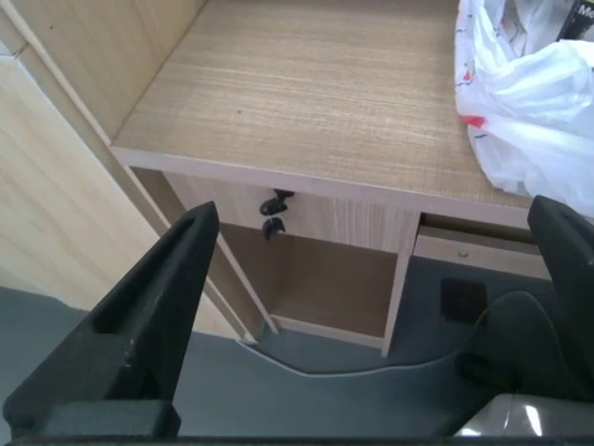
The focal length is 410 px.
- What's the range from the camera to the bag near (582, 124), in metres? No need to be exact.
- 0.24m.
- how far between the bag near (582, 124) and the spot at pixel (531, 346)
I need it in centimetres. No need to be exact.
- The distance is about 80cm.
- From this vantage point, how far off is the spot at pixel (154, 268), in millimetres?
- Depth: 101mm.
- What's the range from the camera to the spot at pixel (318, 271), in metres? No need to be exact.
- Close to 0.92m.
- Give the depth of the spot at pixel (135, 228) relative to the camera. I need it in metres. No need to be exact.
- 0.52m, roughly.
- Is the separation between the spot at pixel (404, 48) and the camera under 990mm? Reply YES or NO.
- YES.
